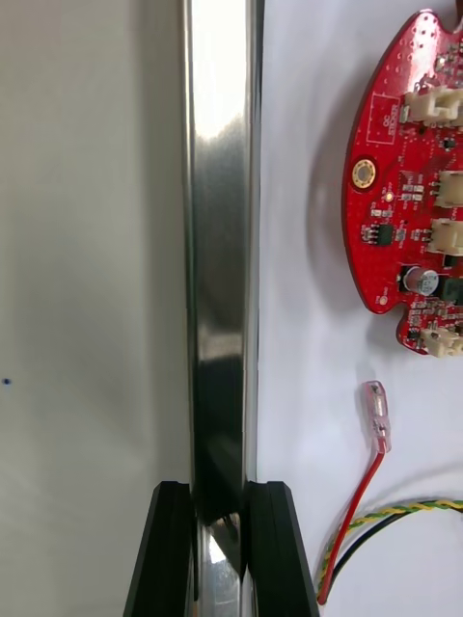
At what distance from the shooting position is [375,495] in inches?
5.93

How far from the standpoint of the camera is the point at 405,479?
0.151m

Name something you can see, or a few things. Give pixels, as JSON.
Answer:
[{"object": "board", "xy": [414, 193]}]

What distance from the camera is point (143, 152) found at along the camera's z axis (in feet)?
0.327

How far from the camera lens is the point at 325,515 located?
0.149m

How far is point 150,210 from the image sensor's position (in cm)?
10.4
